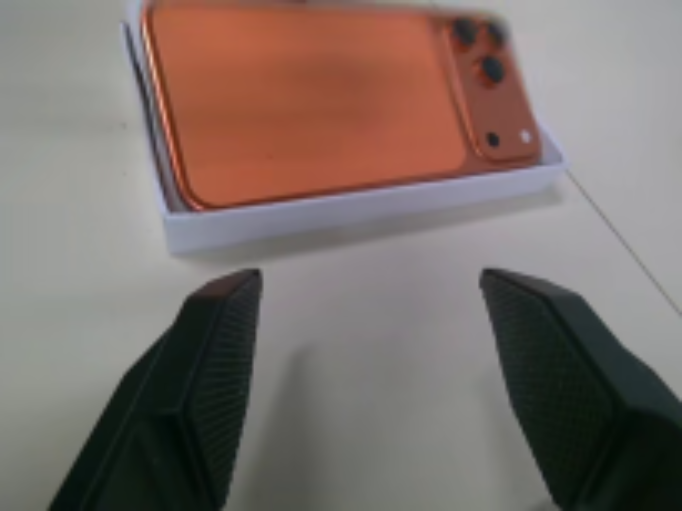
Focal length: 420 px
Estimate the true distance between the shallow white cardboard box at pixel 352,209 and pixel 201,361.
11.5 cm
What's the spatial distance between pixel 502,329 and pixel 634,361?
3.1 cm
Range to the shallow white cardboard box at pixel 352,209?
17.0 cm
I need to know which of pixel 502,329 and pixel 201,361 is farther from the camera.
pixel 502,329
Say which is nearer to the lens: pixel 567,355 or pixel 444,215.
pixel 567,355
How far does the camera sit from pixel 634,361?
6.3 cm
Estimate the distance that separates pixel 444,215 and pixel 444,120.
4.5 cm
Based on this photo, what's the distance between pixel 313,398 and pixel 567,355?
8.8 cm
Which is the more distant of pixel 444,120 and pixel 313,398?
pixel 444,120
